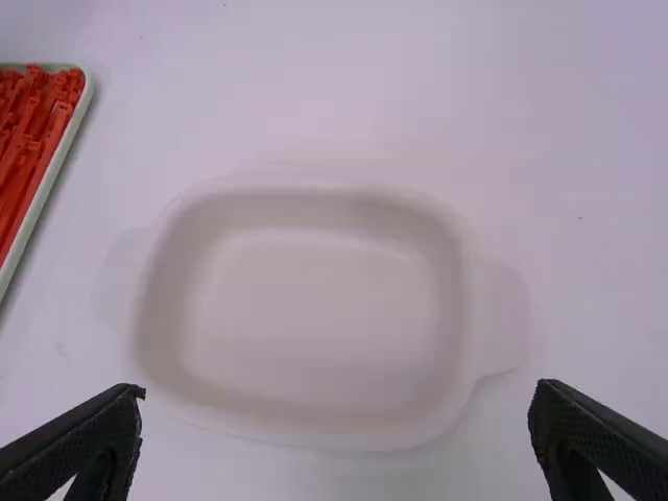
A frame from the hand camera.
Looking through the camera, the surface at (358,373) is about 24 cm away.
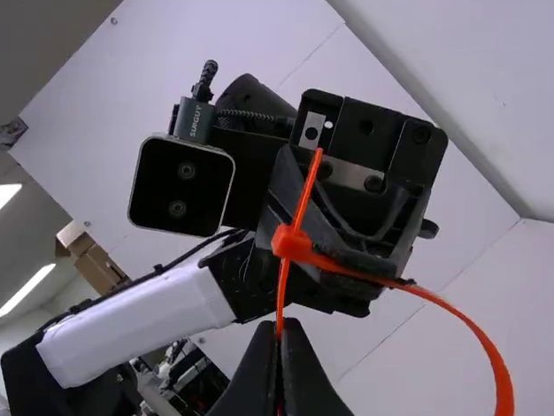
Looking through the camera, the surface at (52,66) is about 80 cm away.
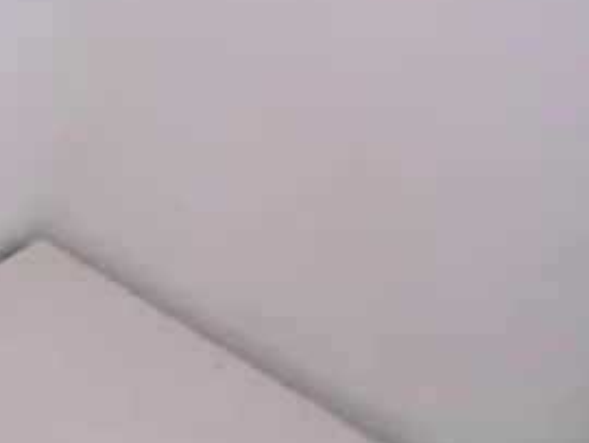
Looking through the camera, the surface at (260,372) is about 97 cm away.
